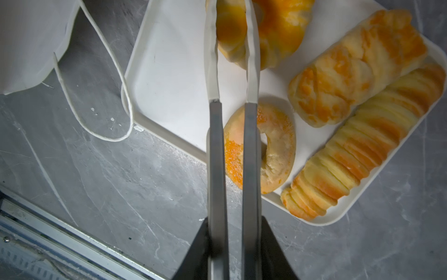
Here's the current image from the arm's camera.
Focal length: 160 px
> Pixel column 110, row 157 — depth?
Roughly 21.3 centimeters from the viewpoint.
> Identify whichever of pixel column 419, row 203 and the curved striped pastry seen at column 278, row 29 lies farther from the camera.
Pixel column 419, row 203 is the more distant one.
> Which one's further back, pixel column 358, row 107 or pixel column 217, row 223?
Looks like pixel column 358, row 107.
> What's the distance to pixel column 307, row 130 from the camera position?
The depth is 18.9 centimeters.
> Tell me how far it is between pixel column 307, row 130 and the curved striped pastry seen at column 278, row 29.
Close to 10.9 centimeters.
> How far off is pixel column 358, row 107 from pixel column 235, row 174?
My estimate is 15.4 centimeters.
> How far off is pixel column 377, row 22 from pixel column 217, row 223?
Straight line: 19.5 centimeters.
